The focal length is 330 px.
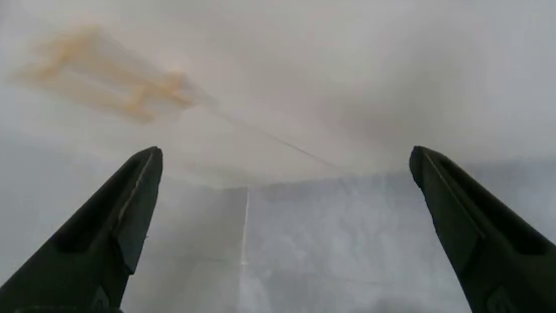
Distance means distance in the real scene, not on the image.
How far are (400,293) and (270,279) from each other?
14.96 inches

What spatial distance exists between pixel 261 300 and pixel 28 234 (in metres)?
0.618

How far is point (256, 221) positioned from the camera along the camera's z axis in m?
1.035

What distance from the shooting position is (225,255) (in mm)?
941

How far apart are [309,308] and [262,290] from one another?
17.1cm

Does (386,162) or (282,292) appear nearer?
(386,162)

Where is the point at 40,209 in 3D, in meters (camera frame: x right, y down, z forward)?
(-0.481, 0.108, 0.647)

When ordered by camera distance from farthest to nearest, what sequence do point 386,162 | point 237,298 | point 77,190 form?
point 237,298 → point 77,190 → point 386,162

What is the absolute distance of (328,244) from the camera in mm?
873

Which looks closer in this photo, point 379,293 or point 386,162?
point 386,162

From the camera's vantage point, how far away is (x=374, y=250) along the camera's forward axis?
785mm

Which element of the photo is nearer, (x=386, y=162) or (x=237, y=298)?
(x=386, y=162)

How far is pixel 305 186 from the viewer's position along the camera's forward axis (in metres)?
0.700

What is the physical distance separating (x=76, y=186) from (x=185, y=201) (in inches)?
10.38

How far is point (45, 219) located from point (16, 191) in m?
0.077

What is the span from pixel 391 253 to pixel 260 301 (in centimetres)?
42.1

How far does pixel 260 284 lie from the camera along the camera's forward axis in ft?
3.204

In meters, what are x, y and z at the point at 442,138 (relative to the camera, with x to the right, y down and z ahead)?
(0.196, -0.021, 0.402)

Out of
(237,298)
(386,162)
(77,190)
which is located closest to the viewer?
(386,162)

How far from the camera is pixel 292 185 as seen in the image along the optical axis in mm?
706

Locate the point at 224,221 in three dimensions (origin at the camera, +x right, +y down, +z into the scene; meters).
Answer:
(-0.155, 0.190, 0.952)

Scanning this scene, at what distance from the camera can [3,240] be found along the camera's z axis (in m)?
0.604

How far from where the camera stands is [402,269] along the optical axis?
0.730 meters
